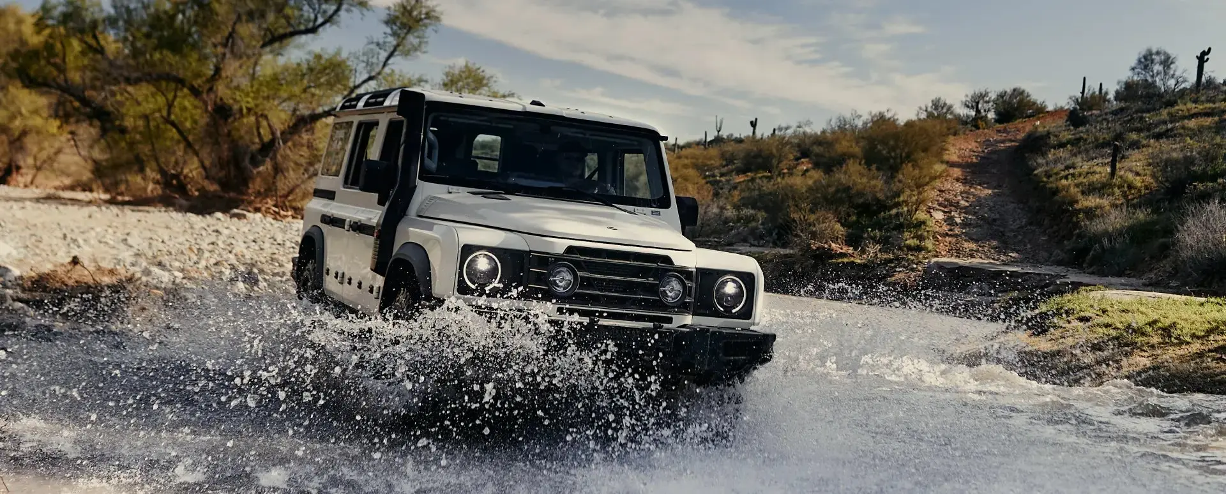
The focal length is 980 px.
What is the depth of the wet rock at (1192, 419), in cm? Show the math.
Edges: (1174, 420), (1211, 415)
Actual size ≈ 25.1 cm
Size in the image = √((1211 − 1174)² + (420 − 415)²) = 37 px
Depth = focal length × actual size / size in the image = 980 × 25.1 / 37 = 664.8 cm
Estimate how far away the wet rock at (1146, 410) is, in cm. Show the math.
Edges: (1126, 410), (1172, 413)
Actual size ≈ 31.6 cm
Size in the image = √((1172 − 1126)² + (413 − 410)²) = 46 px
Depth = focal length × actual size / size in the image = 980 × 31.6 / 46 = 673.2 cm
